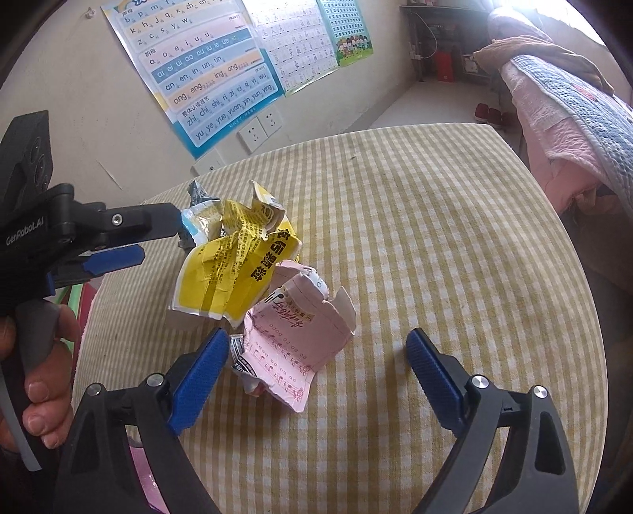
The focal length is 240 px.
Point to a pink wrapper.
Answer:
[143,475]

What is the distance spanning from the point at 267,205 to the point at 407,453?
155 mm

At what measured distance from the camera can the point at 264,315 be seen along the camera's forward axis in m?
0.109

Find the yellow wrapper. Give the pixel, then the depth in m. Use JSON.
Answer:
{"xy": [234, 273], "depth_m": 0.124}

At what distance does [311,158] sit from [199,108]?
493 mm

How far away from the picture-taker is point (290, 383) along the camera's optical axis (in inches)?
4.10

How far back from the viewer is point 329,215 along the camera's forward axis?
0.598 feet

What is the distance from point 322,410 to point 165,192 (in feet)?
1.314

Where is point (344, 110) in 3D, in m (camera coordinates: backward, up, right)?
(-0.949, 0.722, 0.126)

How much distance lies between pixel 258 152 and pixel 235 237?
26.86 inches

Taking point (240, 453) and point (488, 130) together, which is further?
point (488, 130)

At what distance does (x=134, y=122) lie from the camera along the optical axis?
0.366 meters

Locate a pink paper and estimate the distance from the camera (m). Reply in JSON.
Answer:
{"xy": [293, 336], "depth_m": 0.113}

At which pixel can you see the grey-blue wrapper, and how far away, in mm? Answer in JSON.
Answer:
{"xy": [202, 225], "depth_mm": 158}

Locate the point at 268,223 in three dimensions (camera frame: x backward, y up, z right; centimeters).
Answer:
(-14.5, 2.6, -3.0)

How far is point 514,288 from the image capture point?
0.106 metres

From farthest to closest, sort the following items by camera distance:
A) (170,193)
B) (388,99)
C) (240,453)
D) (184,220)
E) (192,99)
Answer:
(388,99), (192,99), (170,193), (184,220), (240,453)

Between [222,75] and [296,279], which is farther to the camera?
[222,75]

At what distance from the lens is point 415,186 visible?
0.172 meters

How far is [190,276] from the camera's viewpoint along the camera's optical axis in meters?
0.123

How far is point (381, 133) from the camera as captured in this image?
9.08 inches
